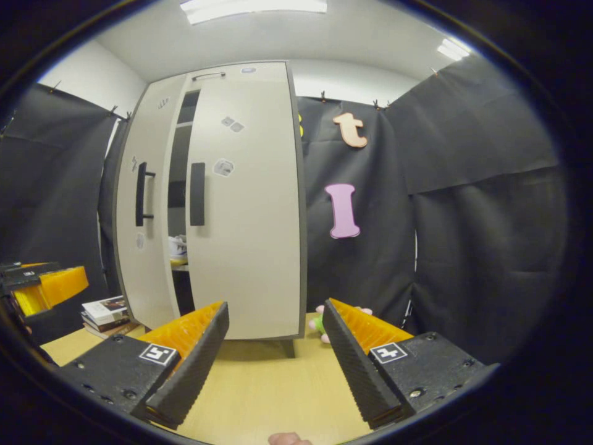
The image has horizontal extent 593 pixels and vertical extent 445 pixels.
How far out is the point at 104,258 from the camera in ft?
2.30

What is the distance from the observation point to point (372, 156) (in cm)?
103.3

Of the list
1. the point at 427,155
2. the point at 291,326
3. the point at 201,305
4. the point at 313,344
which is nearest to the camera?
the point at 201,305

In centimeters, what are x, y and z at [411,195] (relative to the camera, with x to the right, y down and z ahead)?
(68.3, -18.0, 101.7)

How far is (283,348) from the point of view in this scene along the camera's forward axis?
500mm

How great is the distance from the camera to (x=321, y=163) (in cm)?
101.1

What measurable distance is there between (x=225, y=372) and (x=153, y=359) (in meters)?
0.51

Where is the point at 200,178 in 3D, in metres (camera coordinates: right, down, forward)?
(-0.194, -0.105, 0.362)

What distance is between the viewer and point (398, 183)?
103.8 cm

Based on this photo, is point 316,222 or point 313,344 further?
point 316,222

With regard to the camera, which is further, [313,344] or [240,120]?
[313,344]

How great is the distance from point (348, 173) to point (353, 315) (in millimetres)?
1001

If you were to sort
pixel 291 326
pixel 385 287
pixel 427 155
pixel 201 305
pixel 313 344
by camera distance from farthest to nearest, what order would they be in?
pixel 385 287, pixel 427 155, pixel 313 344, pixel 291 326, pixel 201 305

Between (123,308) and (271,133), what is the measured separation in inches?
32.09

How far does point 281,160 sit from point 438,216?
0.90m

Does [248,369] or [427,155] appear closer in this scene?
[248,369]

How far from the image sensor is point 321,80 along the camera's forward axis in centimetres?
111.2

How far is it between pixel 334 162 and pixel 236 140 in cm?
71.3

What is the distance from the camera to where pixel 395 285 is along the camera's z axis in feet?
3.38

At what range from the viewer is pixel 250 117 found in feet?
1.38

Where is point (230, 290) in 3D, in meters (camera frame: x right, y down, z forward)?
(-0.145, 0.174, 0.400)

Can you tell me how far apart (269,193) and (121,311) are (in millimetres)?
699

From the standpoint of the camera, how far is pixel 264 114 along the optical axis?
0.43m
